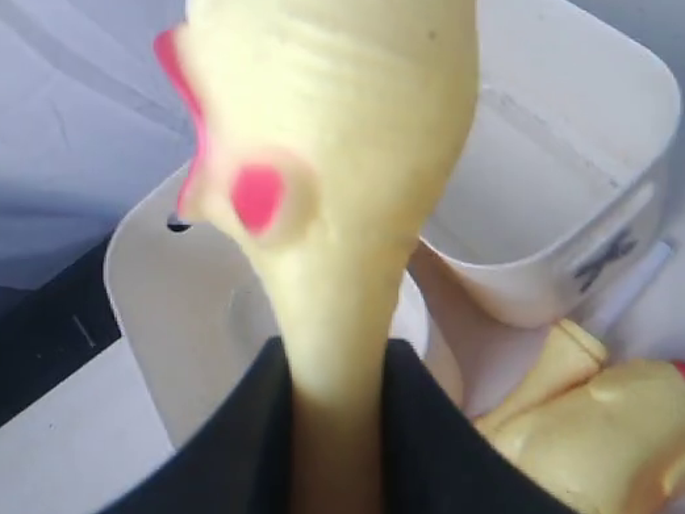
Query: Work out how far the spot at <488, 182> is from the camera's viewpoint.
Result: ~55.3 centimeters
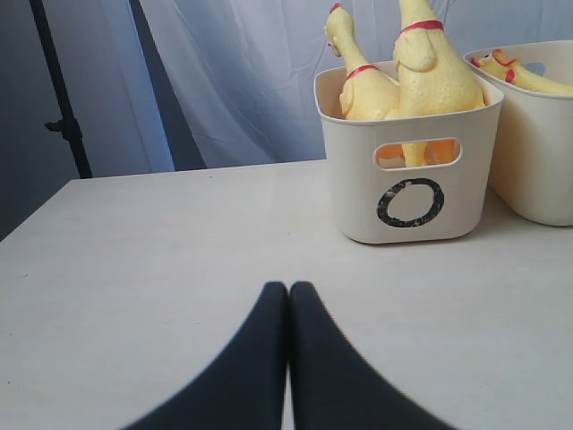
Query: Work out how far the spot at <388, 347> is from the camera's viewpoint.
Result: ~35.3 centimeters
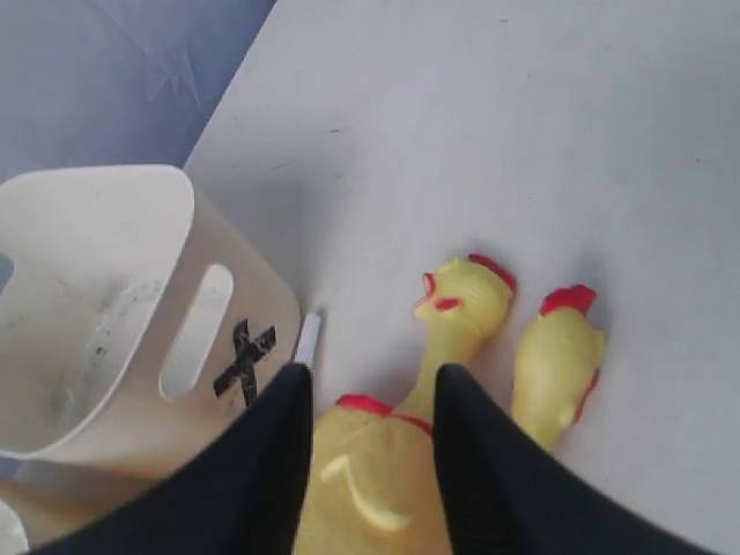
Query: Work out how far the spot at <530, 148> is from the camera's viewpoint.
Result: ~43.6 centimeters
